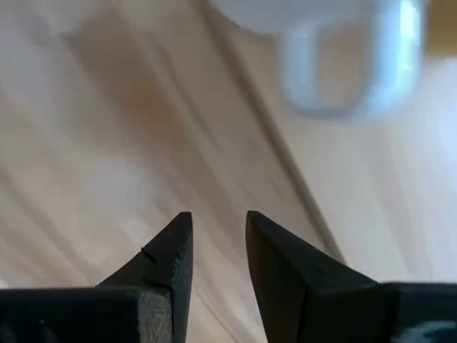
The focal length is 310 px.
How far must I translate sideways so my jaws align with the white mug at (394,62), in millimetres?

right by 54 millimetres

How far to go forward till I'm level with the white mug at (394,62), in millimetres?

approx. 7 millimetres

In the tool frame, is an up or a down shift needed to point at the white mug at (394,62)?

up

